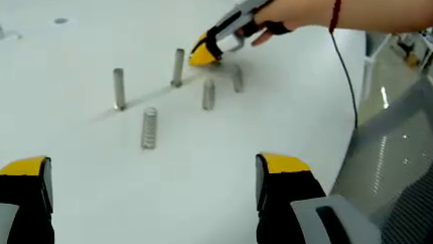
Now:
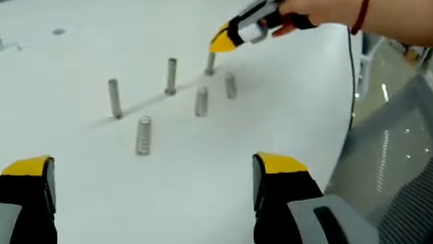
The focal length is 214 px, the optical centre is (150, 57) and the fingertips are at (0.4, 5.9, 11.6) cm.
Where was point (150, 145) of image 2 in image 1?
[155, 139]
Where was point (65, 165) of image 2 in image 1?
[66, 160]
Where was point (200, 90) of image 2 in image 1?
[207, 83]
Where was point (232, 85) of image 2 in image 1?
[239, 78]
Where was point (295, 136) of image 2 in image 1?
[301, 134]
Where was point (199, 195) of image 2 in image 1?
[205, 192]
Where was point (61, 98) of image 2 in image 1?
[63, 88]
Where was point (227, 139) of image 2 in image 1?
[232, 135]
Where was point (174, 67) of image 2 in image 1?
[182, 57]
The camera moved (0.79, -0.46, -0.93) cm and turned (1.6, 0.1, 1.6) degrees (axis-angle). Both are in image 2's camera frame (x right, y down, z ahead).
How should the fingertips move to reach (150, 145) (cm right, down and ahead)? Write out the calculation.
Same point in image 1: (155, 139)
Lens distortion: small
With the camera's turn undone = (155, 139) rotated by (-1.6, -0.1, -1.6) degrees = (157, 146)
Parallax in x = 157 - 150 = 7 px, too small to triangulate
Estimated depth ~ 23.8 cm
Right of the camera ~ 0.0 cm
Down from the camera ~ 10.4 cm
From the fingertips = (right, down, depth) - fingertips = (0.0, 10.4, 23.8) - (0.4, 5.9, 11.6) = (-0.4, 4.5, 12.2) cm
Would closing now pinch that exact spot? no
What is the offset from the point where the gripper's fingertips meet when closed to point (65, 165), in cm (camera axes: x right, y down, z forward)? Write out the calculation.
Same point in image 1: (66, 160)
Lens distortion: too large to triangulate
Estimated depth ~ 20.6 cm
Right of the camera ~ -9.5 cm
Down from the camera ~ 12.2 cm
From the fingertips = (right, down, depth) - fingertips = (-9.5, 12.2, 20.6) - (0.4, 5.9, 11.6) = (-9.9, 6.3, 9.0) cm
Would closing now pinch that exact spot? no
